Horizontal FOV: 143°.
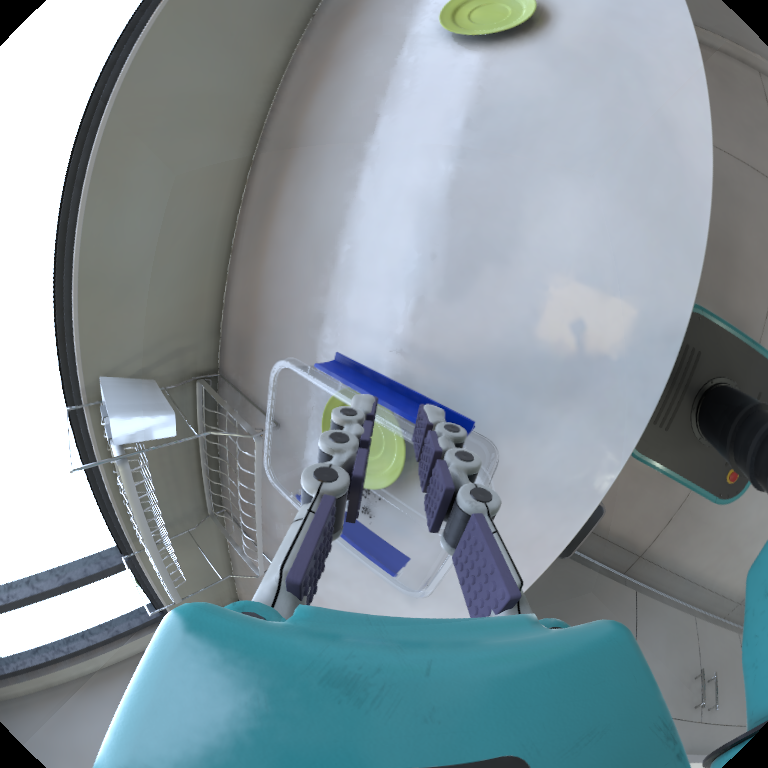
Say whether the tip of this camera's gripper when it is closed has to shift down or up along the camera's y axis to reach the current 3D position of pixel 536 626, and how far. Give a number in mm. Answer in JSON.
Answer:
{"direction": "down", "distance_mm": 18}

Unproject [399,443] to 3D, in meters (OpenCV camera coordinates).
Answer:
(0.017, 0.065, 0.332)

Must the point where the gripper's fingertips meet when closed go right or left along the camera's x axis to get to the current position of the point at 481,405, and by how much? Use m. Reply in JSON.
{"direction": "right", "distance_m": 0.090}

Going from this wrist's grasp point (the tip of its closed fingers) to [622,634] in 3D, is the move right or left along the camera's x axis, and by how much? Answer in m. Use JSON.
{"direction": "right", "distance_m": 0.036}

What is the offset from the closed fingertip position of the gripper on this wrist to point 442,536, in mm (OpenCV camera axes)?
(15, 29, -50)

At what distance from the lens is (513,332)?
0.261m

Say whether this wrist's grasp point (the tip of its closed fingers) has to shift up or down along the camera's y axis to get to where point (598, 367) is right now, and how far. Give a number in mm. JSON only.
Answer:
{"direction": "up", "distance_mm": 39}

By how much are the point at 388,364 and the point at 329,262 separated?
0.514 ft

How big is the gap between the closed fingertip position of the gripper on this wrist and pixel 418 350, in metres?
0.187

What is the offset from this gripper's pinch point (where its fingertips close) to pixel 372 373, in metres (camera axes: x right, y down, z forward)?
(-0.017, -0.035, 0.145)

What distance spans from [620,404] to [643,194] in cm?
18.8

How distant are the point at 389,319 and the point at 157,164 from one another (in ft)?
1.554

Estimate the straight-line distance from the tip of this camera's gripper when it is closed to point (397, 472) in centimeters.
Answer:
20.5

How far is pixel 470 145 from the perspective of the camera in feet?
0.789

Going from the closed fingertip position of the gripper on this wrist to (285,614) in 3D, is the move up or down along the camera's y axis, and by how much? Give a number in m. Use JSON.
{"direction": "down", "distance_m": 0.024}

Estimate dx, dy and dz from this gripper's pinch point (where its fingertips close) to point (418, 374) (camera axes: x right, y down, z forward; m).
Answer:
(0.031, -0.035, 0.179)

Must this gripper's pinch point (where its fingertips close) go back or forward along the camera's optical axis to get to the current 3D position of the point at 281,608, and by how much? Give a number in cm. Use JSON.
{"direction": "back", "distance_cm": 9.6}

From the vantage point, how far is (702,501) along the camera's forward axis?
2.125 ft

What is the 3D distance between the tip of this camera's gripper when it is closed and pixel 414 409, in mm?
113

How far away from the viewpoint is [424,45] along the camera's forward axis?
0.735ft
